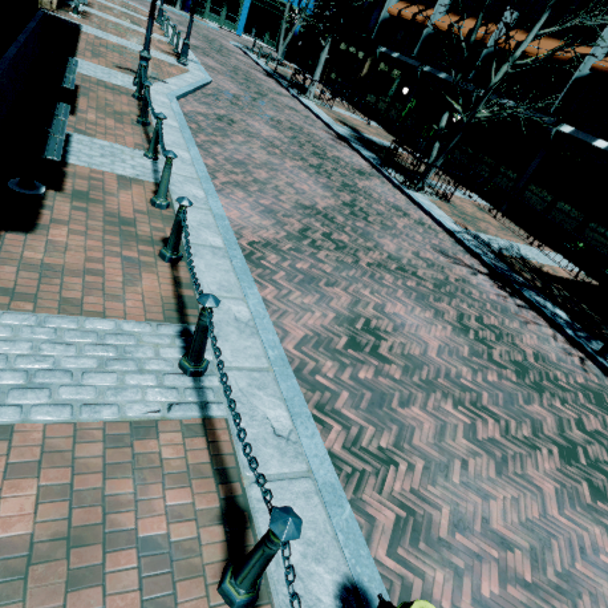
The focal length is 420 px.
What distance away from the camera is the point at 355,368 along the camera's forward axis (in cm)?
547

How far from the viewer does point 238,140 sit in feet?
39.3

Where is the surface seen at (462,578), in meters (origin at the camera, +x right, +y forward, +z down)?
(1.37, 3.63, 2.37)

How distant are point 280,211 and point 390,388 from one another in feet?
15.8

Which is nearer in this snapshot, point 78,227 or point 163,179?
point 78,227

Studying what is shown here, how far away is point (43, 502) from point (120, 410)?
0.87 m

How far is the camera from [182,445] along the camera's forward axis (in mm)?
3469

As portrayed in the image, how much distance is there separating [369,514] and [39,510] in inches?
103

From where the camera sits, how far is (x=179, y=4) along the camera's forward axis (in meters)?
36.6

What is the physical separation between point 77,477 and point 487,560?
3.60 meters

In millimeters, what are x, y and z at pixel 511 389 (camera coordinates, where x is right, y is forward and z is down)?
(3222, 6609, 1335)

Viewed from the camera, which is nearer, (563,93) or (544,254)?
(544,254)

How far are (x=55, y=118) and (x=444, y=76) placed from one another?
21.3 metres

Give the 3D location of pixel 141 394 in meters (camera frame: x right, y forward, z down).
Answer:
(-1.43, 3.69, 0.80)

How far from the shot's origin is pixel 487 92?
13405 mm

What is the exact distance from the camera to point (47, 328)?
3873mm

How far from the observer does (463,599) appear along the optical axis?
11.4ft

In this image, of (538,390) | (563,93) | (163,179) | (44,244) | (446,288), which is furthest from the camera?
(563,93)

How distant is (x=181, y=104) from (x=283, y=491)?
1241 centimetres

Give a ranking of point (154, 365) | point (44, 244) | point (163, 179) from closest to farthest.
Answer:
1. point (154, 365)
2. point (44, 244)
3. point (163, 179)

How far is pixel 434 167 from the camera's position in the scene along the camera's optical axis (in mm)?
14910

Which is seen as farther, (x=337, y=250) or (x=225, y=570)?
(x=337, y=250)

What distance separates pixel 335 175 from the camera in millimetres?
12933
